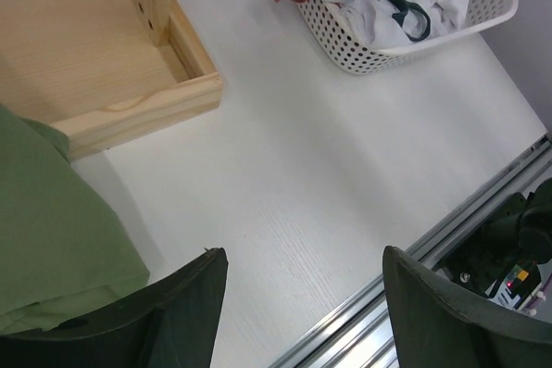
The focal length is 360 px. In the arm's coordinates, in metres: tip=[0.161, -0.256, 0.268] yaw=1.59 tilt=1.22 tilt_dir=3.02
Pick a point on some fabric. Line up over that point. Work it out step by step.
Fabric: pixel (70, 260)
Going straight down, the gripper lands at: (221, 300)
Offset right in the picture ≈ -0.133 m
Offset up in the picture ≈ 0.025 m
Picture right, in the arm's axes = (cos(yaw), sin(yaw)) = (cos(1.59), sin(1.59)) = (-0.019, 1.000)
Picture up, in the arm's axes = (-sin(yaw), cos(yaw)) = (-1.000, -0.019)
Move = offset right × picture right + offset up × picture up = -0.133 × (-0.019, 1.000) + 0.025 × (-1.000, -0.019) = (-0.022, -0.133) m
Goal = tip + move = (0.161, -0.256) + (-0.022, -0.133) = (0.139, -0.389) m
Length of the move = √((-0.022)² + (-0.133)²) = 0.135 m
Lined up to begin with (within 0.02 m)? 0.135 ≥ 0.02, so no
